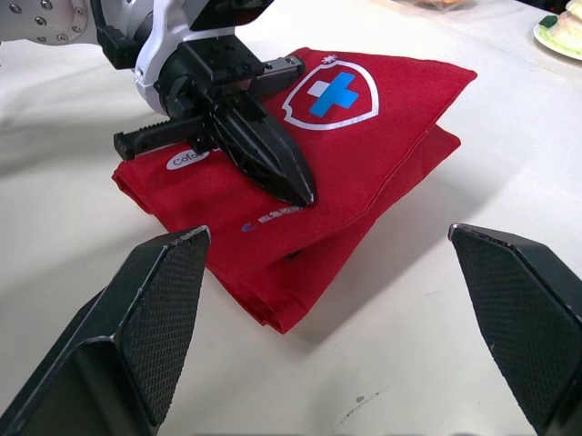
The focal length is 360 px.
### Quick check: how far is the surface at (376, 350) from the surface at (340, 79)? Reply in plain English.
~16.5 cm

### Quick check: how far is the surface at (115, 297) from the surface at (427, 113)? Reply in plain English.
~18.6 cm

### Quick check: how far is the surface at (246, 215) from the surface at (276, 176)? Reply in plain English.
~2.6 cm

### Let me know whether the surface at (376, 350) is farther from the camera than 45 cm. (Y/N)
N

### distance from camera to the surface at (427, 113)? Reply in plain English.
Its depth is about 19.7 cm.

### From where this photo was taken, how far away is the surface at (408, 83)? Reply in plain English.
I'd estimate 21.2 cm.

